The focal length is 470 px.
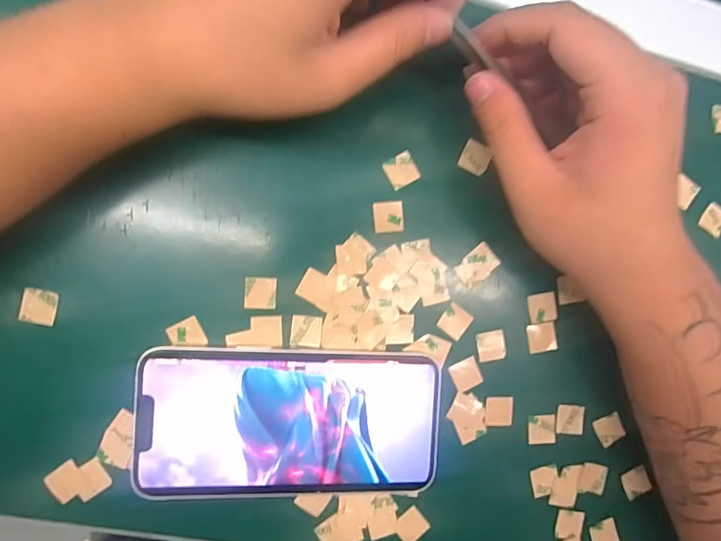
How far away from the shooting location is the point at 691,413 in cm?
21.2

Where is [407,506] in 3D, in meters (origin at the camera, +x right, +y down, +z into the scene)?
(0.025, 0.124, 0.246)

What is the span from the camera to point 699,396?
0.207m

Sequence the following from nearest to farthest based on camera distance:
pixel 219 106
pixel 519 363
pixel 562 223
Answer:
pixel 219 106 → pixel 562 223 → pixel 519 363

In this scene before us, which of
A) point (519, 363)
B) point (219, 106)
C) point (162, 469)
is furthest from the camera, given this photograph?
point (519, 363)

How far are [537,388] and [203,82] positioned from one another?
0.220 m

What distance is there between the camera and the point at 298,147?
0.282m

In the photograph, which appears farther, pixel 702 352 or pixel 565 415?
pixel 565 415

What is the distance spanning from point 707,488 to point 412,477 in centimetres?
13.6

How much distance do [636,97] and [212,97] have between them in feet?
0.512

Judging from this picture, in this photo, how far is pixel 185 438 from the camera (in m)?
0.219

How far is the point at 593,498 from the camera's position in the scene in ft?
0.856

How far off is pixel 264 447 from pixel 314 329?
6.1cm

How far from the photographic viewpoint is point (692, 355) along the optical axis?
0.671ft

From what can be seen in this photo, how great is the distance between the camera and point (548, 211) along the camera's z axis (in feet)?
0.648

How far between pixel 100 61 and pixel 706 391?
0.277 m

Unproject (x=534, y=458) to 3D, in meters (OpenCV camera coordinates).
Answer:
(0.095, 0.102, 0.255)

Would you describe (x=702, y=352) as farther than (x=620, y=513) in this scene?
No

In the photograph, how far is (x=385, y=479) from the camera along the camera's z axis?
0.771 ft

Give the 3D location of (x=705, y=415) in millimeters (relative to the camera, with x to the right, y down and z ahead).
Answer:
(154, 65, 209)

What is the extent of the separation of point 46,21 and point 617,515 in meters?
0.353

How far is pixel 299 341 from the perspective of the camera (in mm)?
235

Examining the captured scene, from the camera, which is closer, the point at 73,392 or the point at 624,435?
the point at 73,392
